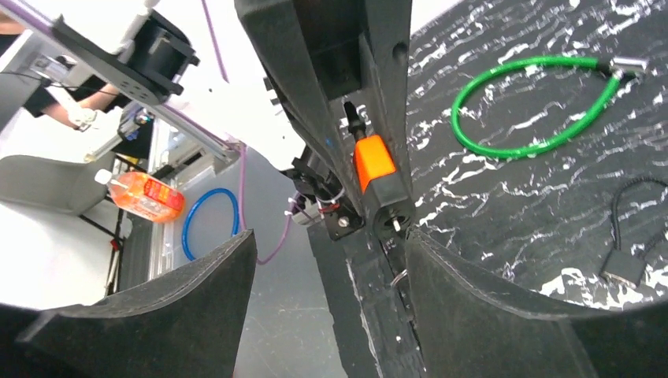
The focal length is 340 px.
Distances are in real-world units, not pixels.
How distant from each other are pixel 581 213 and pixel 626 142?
114mm

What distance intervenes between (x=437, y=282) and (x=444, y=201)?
1.479ft

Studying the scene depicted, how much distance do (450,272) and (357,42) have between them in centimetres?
12.9

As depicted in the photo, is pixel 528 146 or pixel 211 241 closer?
pixel 528 146

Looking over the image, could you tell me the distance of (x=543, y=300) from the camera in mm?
76

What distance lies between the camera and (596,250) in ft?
1.33

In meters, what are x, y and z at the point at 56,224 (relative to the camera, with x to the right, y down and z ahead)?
(-1.760, 0.200, 2.136)

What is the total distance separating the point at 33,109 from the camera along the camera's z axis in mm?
1260

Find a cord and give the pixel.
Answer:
(622, 268)

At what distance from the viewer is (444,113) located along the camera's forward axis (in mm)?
608

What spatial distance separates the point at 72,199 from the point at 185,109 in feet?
7.56

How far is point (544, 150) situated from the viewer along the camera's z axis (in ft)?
1.60

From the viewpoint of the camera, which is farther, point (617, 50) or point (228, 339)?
point (617, 50)

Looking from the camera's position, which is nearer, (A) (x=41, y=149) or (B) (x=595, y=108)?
(B) (x=595, y=108)

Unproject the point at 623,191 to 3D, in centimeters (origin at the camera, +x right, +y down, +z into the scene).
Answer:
(35.7, -0.1, 41.7)

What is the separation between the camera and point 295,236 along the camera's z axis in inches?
25.93

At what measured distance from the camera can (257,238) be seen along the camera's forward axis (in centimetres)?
71.0

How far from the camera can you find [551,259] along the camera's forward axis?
0.42 meters
